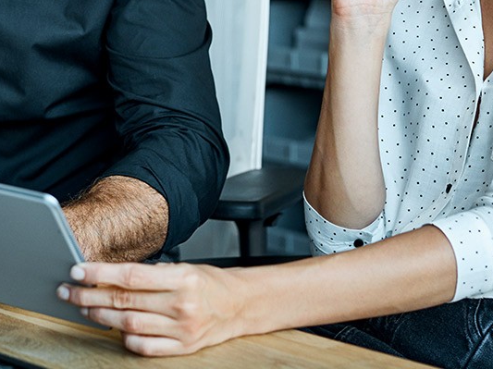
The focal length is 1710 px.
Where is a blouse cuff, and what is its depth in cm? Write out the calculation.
Pixel: (471, 252)
Endpoints: (460, 213), (481, 292)
Span in pixels = sqrt((481 - 460)^2 + (292 - 213)^2) = 82 px
Real span ≈ 7.4 cm
Distance = focal length * real span / span in pixels = 1710 * 7.4 / 82 = 154.3 cm
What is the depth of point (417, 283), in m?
1.51
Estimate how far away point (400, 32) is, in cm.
186.8
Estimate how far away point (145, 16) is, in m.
1.92
